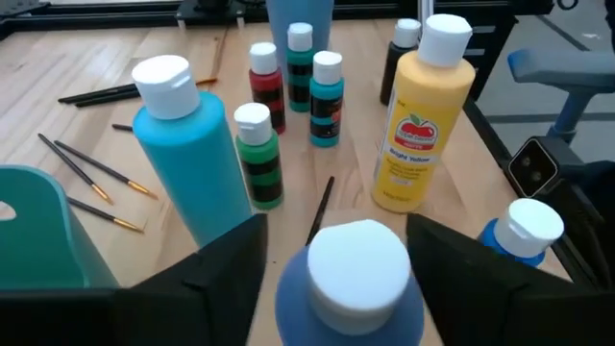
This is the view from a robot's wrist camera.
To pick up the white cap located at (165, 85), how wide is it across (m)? Close to 0.026 meters.
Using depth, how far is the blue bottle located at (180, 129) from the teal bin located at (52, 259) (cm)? Close to 15.3 centimeters.
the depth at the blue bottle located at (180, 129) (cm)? 15.9 centimeters from the camera.
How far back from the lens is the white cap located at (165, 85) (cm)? It's about 14.6 centimeters away.
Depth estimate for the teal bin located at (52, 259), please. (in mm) 217 millimeters or so.
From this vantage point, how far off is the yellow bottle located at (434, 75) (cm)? About 19.3 centimeters.
